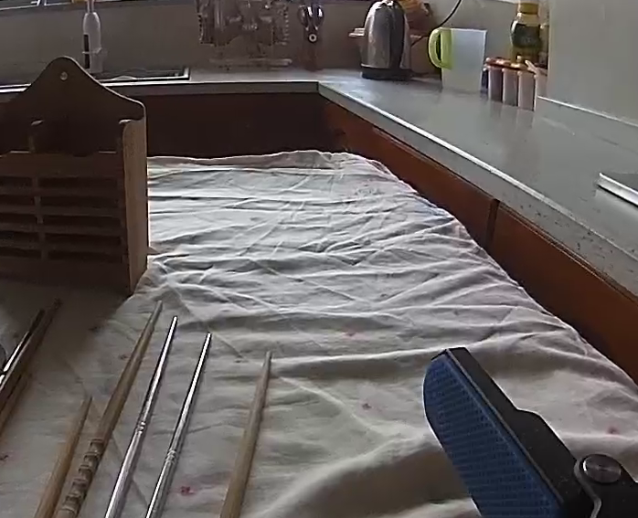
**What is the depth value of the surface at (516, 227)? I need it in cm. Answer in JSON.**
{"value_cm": 58.8}

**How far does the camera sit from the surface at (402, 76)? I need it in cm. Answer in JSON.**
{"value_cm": 153.9}

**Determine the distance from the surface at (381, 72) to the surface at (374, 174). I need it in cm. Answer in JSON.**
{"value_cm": 89.7}

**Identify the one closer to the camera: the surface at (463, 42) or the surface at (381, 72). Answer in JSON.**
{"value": "surface at (463, 42)"}

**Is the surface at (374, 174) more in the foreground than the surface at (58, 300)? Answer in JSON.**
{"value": false}

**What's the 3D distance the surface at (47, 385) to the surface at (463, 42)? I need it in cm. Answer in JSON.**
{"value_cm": 130.0}

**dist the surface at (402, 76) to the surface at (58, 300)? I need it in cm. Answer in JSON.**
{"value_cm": 133.5}

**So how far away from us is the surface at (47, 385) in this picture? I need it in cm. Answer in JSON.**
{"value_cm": 31.0}

